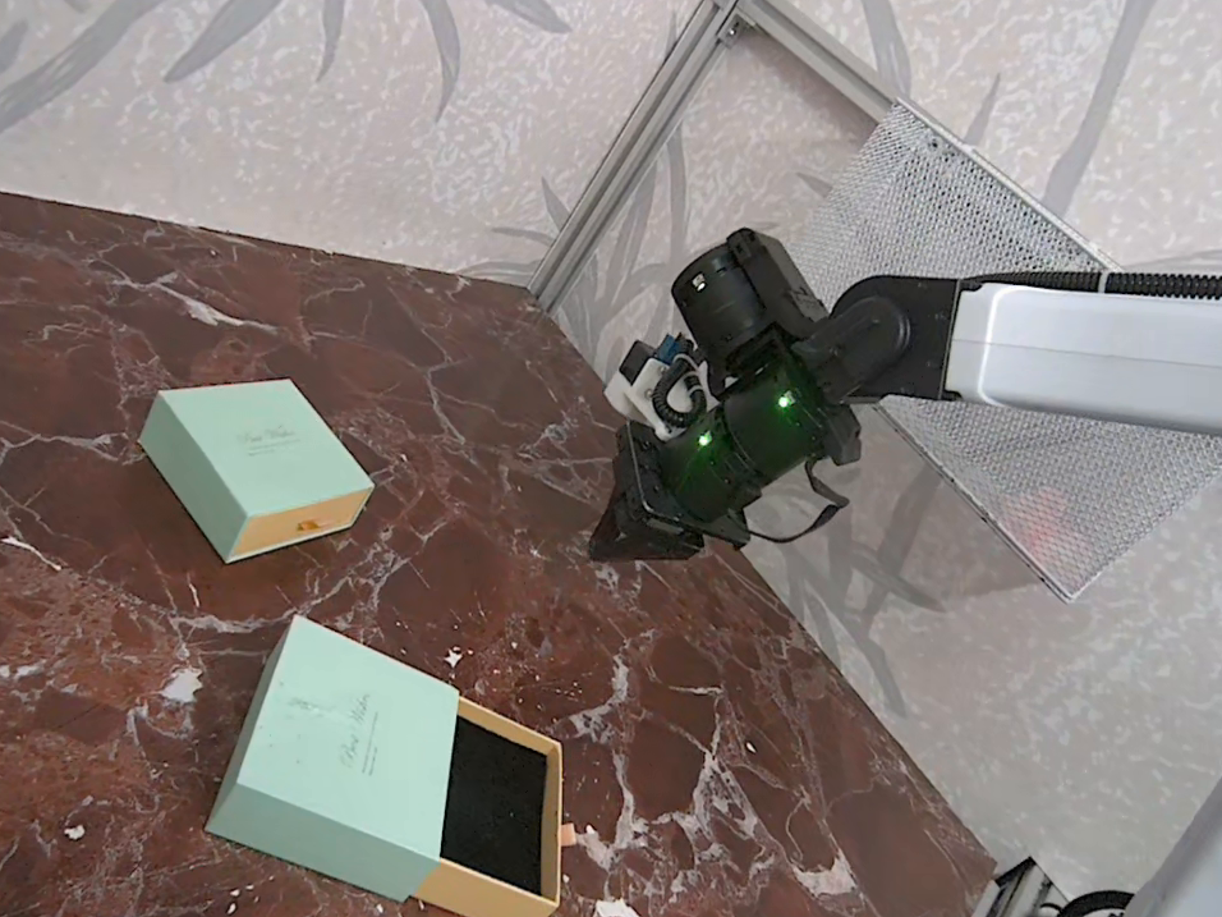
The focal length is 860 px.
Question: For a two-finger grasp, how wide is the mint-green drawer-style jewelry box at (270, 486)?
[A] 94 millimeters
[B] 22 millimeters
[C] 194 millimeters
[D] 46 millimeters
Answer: [A]

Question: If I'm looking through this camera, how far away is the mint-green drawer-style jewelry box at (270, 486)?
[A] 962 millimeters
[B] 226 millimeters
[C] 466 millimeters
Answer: [C]

